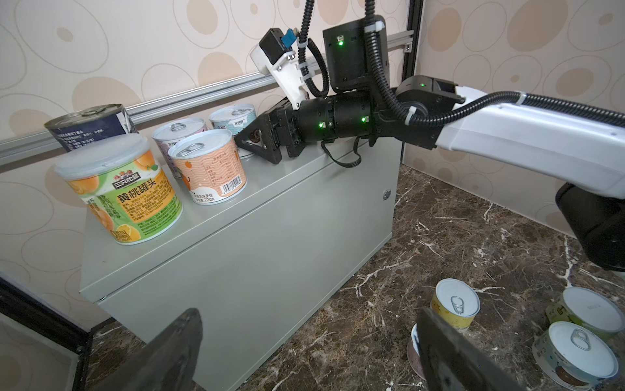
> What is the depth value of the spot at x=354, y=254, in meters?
0.527
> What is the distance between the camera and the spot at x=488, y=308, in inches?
18.3
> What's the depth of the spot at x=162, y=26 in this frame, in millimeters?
416
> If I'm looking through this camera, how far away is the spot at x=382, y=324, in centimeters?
46.9
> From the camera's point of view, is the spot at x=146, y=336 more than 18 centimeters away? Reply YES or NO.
YES
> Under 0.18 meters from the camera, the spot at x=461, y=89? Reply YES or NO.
NO
